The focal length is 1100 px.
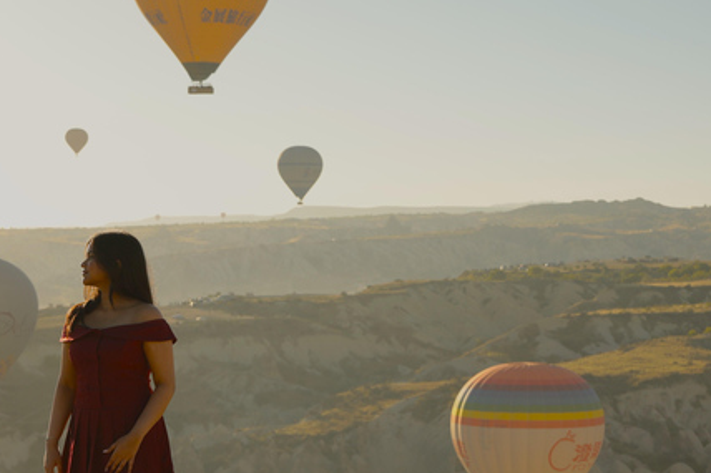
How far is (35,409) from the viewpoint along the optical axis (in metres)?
61.4

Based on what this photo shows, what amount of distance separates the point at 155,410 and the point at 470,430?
29.7 metres

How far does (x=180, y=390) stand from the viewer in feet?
221

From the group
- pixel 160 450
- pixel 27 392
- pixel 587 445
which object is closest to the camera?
pixel 160 450

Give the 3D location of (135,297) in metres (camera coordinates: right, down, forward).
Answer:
(-1.19, 0.33, 5.94)

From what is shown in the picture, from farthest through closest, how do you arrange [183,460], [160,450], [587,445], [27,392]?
[27,392] > [183,460] > [587,445] > [160,450]

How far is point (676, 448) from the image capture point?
2009 inches

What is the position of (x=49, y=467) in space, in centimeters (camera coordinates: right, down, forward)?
(-168, 126, 598)

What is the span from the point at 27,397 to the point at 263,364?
16466 mm

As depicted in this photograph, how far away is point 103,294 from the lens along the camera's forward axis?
5962 mm

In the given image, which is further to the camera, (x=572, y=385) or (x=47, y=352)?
(x=47, y=352)

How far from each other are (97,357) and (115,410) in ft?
0.97

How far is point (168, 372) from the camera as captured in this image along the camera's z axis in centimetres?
575

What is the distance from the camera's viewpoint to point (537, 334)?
72637 mm

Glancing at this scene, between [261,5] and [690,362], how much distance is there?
3504cm

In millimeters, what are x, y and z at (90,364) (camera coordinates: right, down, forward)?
(-1390, 672, 5760)

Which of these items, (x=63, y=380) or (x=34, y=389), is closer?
(x=63, y=380)

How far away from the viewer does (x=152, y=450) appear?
5859mm

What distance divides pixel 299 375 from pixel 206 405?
9.32 metres

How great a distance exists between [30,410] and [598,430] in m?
36.9

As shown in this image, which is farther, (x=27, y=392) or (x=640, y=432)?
(x=27, y=392)

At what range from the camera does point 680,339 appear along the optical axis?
219 ft

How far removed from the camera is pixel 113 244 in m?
5.94
